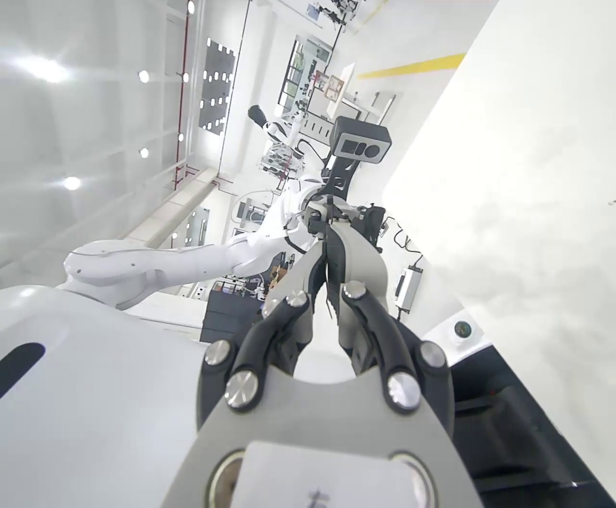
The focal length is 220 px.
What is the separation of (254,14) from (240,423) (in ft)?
26.072

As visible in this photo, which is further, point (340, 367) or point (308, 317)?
point (340, 367)

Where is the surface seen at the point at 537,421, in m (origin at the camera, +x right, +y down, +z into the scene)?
(0.485, 0.424, 0.492)

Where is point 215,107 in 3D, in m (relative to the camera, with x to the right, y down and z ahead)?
(-3.263, -3.845, 6.319)

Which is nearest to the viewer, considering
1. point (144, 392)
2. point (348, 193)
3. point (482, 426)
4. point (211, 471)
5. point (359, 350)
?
point (211, 471)

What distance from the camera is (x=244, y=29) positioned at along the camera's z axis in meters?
5.500

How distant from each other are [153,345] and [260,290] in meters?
4.852

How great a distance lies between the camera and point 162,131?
586.2 centimetres

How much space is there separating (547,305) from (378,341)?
309 millimetres

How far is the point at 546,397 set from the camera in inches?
9.10

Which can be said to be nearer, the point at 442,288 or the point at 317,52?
the point at 442,288

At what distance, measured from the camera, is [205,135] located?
21.796ft

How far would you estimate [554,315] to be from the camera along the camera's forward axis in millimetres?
246

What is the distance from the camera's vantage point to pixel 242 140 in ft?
21.502

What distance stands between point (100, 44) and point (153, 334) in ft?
20.763

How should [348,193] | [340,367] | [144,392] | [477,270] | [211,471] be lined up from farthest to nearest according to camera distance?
1. [348,193]
2. [340,367]
3. [477,270]
4. [144,392]
5. [211,471]

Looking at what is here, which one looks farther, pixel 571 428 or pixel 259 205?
pixel 259 205

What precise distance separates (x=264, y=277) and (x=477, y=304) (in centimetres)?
470.5

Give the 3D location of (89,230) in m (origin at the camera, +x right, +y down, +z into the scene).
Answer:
(-5.231, -0.160, 4.738)

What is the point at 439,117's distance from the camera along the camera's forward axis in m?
0.547

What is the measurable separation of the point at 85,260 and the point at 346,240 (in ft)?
1.768

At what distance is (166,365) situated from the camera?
0.306m

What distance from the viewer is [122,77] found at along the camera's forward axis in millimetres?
4415
